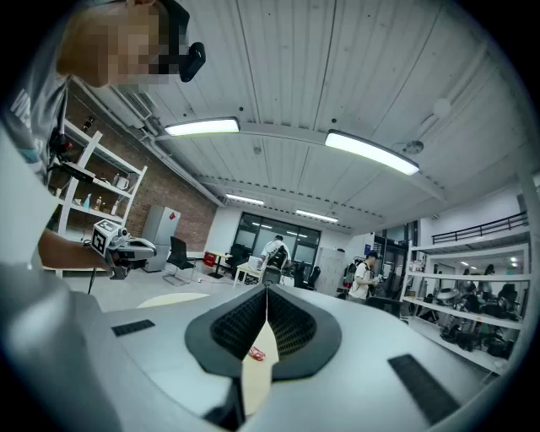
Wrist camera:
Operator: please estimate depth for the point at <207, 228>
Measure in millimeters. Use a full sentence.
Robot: The camera is separated from the point at <207, 228> by 5174 millimeters.
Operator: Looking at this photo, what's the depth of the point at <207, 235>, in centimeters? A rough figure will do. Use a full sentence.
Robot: From where the picture was taken, the point at <207, 235> is about 537 centimeters away.
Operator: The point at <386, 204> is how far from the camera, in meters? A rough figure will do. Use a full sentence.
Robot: The estimated depth of the point at <386, 204> from the camera is 2.38 meters.
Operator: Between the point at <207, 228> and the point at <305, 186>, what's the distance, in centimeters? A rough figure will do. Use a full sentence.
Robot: The segment joining the point at <207, 228> and the point at <305, 186> has a length of 429 centimeters.
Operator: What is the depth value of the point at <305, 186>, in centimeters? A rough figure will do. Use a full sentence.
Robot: The point at <305, 186> lies at roughly 294 centimeters from the camera.
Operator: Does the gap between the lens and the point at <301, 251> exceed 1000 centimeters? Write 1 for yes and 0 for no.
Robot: 0
